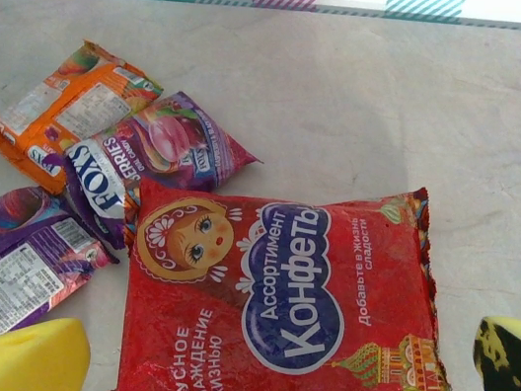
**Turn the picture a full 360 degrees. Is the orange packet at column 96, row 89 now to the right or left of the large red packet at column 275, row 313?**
left

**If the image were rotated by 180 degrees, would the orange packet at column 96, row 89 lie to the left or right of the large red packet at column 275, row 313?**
right

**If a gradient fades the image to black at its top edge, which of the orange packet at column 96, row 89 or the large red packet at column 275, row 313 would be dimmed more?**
the orange packet

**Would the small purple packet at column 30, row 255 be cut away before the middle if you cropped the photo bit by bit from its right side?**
no

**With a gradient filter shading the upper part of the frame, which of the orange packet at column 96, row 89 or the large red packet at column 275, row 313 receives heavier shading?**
the orange packet

